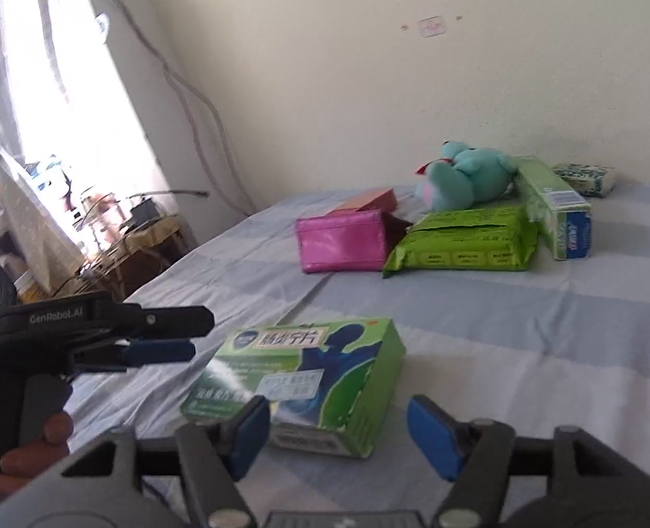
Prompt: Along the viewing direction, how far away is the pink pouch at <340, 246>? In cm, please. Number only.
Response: 34.2

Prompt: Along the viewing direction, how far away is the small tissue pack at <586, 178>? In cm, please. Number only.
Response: 32.2

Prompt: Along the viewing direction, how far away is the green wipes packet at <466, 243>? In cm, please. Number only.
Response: 27.4

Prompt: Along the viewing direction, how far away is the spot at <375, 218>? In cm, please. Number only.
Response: 31.8

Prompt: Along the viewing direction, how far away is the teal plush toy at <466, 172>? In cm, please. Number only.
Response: 36.0

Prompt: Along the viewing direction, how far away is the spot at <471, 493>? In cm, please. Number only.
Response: 5.7

